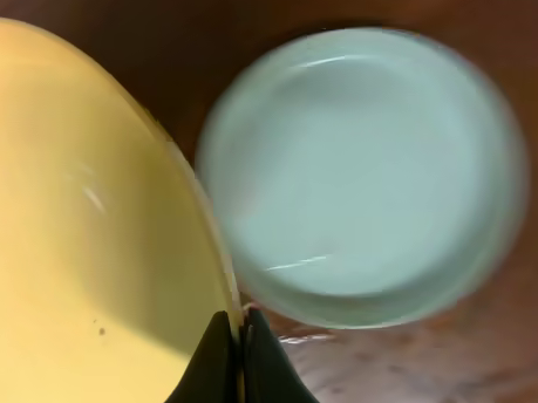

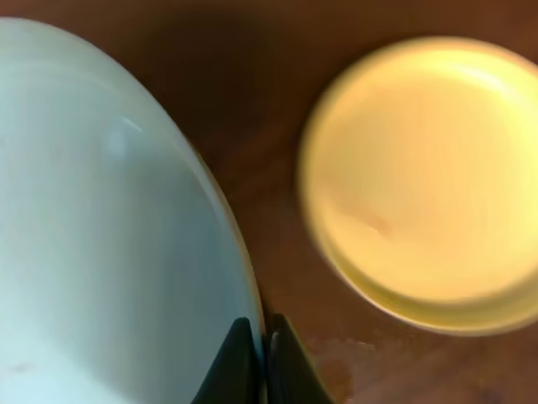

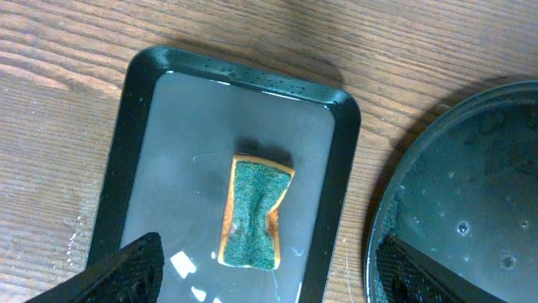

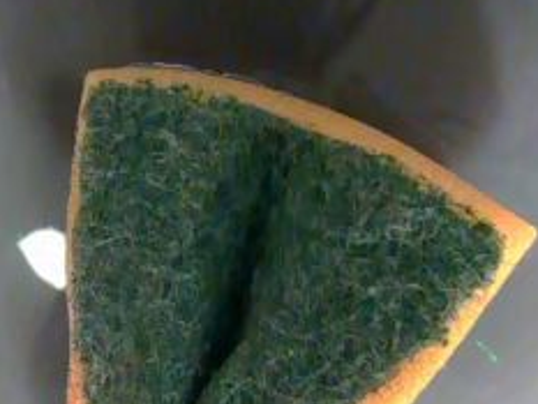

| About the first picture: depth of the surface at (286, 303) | 255 mm. |
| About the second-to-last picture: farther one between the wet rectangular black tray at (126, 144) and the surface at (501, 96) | The surface at (501, 96). |
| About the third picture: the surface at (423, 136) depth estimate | 257 mm. |
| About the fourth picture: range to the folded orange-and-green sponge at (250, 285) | 93 mm. |
